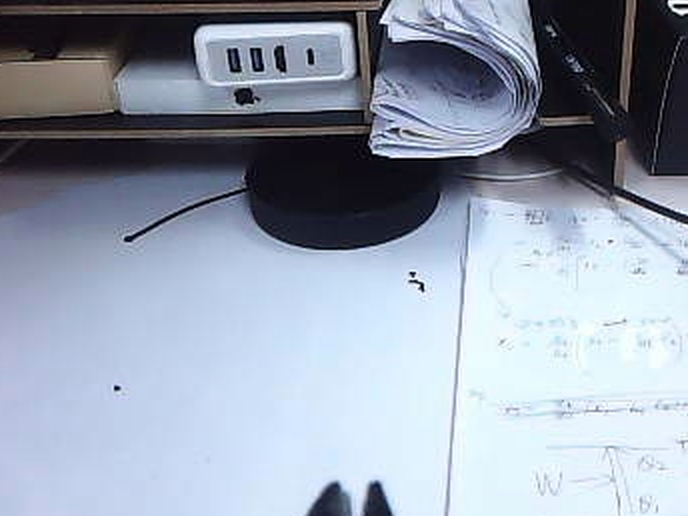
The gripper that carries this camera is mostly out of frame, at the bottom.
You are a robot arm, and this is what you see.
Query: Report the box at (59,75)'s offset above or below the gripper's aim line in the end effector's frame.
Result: Go 12.8 centimeters down.
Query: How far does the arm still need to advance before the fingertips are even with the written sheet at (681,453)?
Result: Estimated 15.3 centimeters.
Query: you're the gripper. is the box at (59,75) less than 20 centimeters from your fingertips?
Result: No
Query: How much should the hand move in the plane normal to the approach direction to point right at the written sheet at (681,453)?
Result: Shift 8.8 centimeters right and 17.6 centimeters down.
